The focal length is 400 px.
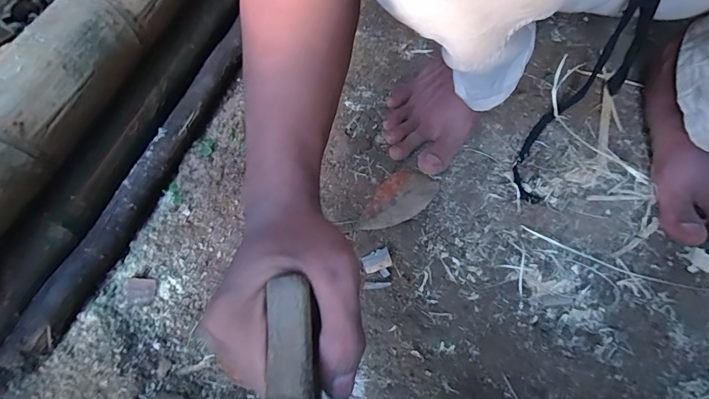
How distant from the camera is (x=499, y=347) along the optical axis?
1.170 ft

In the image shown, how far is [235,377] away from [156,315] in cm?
10.6

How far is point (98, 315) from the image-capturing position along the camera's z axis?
38.0 centimetres

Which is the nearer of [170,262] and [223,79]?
[170,262]

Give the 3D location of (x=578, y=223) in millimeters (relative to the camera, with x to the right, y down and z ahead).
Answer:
(227, 24, 403)

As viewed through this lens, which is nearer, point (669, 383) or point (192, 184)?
point (669, 383)

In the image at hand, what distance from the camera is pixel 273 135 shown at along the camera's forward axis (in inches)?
9.88

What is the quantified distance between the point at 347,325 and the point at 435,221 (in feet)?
0.807

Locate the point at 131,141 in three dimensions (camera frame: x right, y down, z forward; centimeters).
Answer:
(-24.3, -6.3, 43.5)

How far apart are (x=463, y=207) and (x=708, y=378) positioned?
24.6 centimetres

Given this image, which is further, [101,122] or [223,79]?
[223,79]

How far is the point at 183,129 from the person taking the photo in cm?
45.3

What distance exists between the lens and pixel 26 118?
330 millimetres

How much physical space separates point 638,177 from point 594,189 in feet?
0.151

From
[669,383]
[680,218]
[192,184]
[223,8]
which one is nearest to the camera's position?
[669,383]

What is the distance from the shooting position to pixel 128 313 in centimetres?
39.0

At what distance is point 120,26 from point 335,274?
356 mm

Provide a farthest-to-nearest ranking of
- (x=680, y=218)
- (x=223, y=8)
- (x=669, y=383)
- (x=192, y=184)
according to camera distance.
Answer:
(x=223, y=8)
(x=192, y=184)
(x=680, y=218)
(x=669, y=383)

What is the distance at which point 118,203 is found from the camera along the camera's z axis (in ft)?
1.334

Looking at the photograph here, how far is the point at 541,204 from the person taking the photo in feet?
1.349

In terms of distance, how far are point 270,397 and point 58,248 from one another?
32.6cm

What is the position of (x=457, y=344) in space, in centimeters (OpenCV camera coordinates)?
(9.3, 13.0, 35.8)

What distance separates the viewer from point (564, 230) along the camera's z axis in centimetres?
40.0
